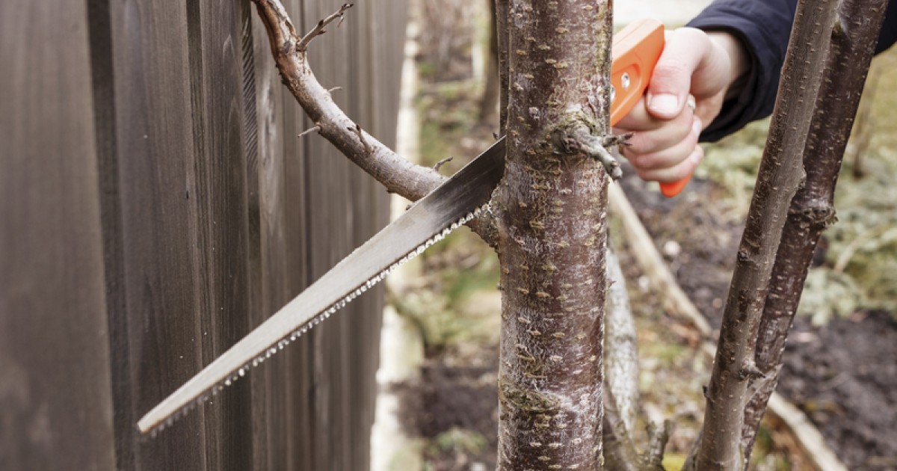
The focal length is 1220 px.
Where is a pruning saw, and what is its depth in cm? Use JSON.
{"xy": [402, 239], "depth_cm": 72.4}
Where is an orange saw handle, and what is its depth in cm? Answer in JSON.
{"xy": [636, 75], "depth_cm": 90.9}
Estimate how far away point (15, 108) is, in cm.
53.6
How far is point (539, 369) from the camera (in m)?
0.73
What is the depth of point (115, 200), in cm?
61.0
